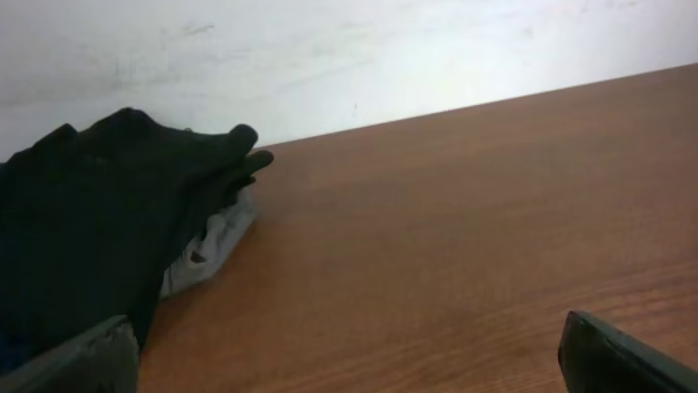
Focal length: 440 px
Input: How far is the grey garment at pixel [210, 249] from the end of the gripper fingers?
Output: 0.306 metres
